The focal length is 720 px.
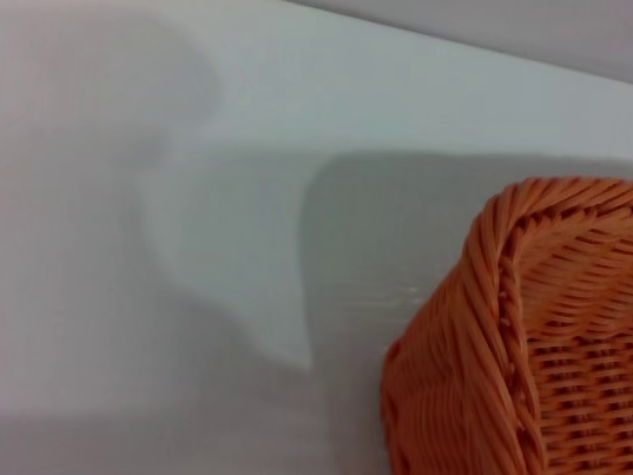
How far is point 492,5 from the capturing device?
0.285m

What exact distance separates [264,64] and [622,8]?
14.5cm

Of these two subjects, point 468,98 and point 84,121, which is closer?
point 84,121

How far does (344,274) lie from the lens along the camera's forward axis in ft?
0.855

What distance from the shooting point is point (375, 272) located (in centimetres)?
26.6

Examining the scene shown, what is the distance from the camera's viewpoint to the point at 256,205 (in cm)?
25.3

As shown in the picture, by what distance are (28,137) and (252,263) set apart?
0.266 ft

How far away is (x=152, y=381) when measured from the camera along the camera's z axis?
224 millimetres

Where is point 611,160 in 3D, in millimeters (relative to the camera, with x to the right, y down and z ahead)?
(135, -35, 331)

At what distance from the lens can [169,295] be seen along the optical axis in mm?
233

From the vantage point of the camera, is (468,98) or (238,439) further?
(468,98)

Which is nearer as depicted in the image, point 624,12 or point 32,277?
point 32,277

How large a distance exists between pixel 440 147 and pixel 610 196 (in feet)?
0.311

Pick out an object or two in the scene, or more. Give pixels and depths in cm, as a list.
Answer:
- basket (571,363): 27.8 cm

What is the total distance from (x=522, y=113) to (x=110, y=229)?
0.607ft

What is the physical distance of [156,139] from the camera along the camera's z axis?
244 millimetres

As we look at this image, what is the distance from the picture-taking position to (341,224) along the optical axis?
26.5cm

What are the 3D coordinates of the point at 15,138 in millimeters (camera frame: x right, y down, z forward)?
(-93, -31, 226)
